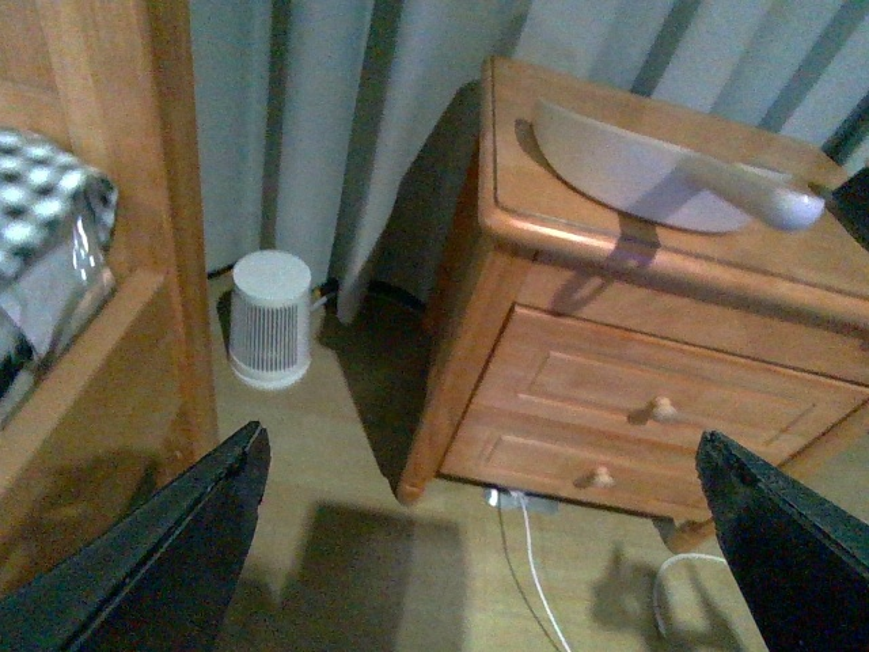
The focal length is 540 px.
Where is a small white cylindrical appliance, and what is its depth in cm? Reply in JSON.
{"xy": [273, 318], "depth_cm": 76.5}
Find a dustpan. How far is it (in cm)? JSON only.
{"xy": [638, 177], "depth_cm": 41.5}
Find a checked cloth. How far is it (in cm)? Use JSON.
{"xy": [42, 231], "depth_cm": 30.6}
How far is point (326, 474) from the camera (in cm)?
77.2
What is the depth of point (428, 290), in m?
0.991
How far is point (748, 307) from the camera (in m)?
0.463
